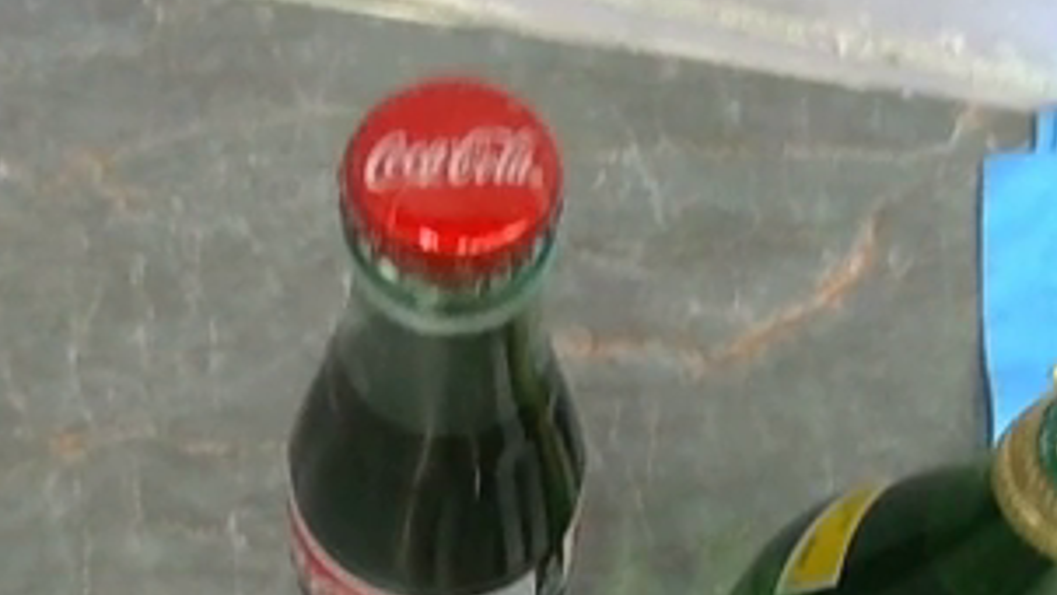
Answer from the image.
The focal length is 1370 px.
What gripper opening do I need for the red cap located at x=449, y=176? Around 2.6 cm across.
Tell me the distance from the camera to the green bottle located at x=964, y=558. Estimated at 25.2 cm.
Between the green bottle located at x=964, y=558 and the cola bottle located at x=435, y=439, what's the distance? It comes to 10.9 cm.
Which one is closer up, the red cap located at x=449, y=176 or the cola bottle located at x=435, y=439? That would be the red cap.
